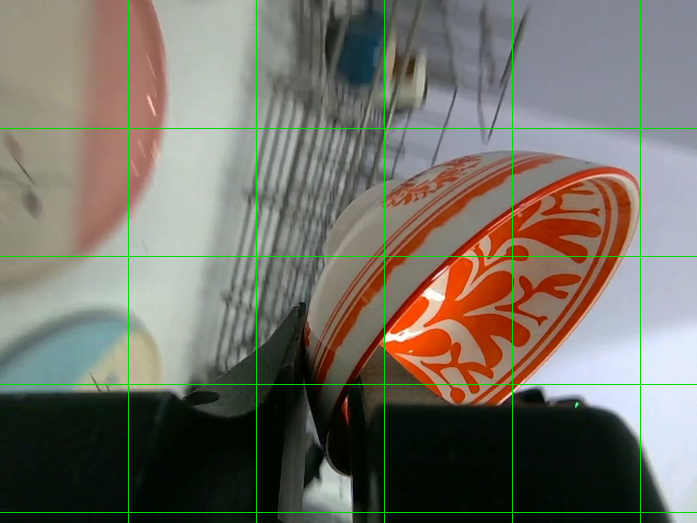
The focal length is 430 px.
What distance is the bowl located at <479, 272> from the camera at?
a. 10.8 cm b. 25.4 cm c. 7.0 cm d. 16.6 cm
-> d
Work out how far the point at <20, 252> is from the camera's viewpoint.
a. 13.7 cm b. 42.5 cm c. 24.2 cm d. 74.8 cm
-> c
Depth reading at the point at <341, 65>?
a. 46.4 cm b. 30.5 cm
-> a
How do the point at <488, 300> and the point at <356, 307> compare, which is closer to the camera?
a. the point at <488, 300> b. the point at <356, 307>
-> b
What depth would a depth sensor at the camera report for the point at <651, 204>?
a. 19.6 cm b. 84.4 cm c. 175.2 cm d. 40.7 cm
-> b
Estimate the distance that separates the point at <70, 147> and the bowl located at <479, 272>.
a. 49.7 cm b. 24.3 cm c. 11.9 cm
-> b
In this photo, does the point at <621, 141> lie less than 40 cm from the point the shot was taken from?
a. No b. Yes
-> a
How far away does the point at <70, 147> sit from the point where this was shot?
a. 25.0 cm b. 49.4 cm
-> a
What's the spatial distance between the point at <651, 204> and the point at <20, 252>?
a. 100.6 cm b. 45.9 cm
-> a
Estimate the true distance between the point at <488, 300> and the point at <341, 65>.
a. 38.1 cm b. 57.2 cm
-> a
